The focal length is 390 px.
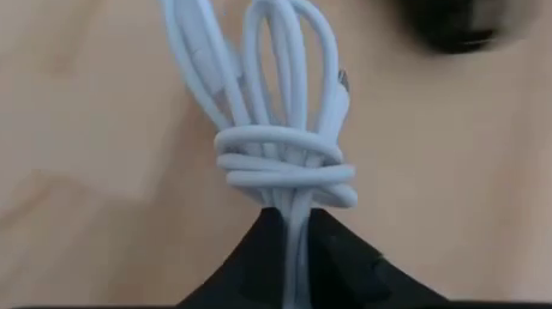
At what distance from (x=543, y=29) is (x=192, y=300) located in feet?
0.665

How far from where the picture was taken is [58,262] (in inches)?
5.04

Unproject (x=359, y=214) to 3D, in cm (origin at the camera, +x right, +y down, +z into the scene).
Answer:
(3.2, 2.3, 15.0)

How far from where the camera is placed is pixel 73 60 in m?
0.145

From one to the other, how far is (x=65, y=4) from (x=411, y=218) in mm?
160

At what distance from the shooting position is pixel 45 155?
13.5 centimetres

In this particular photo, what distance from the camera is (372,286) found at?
0.064 metres

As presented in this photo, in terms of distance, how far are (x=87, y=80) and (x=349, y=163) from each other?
0.106 meters

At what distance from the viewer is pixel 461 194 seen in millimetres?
159

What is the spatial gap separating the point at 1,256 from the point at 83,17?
9.4cm

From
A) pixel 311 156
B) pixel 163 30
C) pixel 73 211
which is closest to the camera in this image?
pixel 311 156

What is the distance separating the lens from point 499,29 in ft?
0.556

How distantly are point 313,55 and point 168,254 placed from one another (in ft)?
0.313

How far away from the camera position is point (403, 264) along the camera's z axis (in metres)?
0.149

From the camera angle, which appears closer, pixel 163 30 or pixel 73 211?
pixel 73 211

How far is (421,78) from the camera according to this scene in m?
0.168

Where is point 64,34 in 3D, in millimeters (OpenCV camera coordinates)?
(-82, -47, 146)

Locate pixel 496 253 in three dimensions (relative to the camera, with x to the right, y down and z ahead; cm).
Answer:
(8.7, 3.9, 15.6)

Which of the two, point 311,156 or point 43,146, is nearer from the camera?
point 311,156

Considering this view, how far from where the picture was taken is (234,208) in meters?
0.143

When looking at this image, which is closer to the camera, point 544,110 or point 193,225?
point 193,225

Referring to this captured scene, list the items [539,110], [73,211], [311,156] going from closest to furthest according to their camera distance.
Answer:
[311,156] < [73,211] < [539,110]

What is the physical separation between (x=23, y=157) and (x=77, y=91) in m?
0.030
